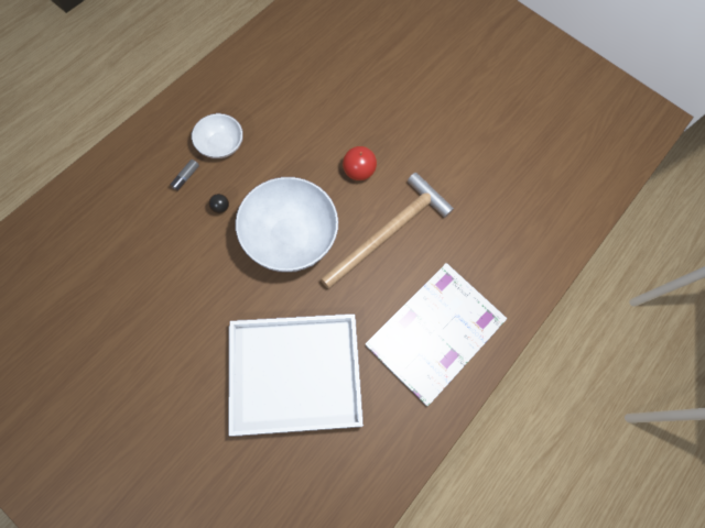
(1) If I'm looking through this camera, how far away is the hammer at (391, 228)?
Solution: 1.002 m
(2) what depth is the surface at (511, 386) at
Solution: 1.564 m
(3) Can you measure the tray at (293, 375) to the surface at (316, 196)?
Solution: 0.349 m
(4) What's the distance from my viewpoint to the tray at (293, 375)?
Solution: 0.919 m
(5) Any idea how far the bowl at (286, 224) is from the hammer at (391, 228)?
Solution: 0.211 m
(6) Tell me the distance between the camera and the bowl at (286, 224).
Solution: 1.014 m
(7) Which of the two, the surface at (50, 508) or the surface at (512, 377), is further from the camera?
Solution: the surface at (512, 377)
